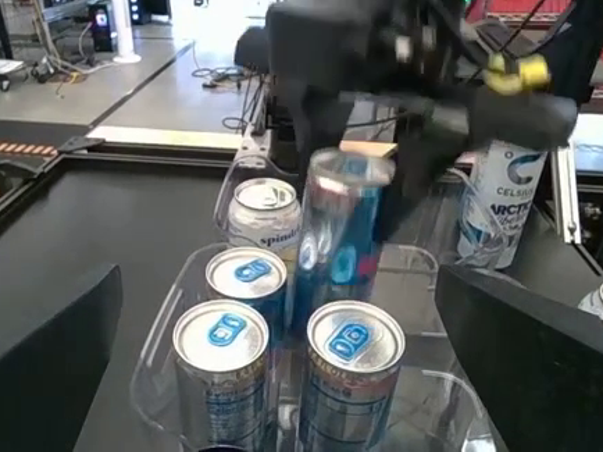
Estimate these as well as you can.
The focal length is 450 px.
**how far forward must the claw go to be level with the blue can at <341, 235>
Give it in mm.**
140 mm

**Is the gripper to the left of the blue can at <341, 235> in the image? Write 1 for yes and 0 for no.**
1

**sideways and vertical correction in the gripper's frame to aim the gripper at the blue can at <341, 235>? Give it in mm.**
right by 43 mm, down by 48 mm

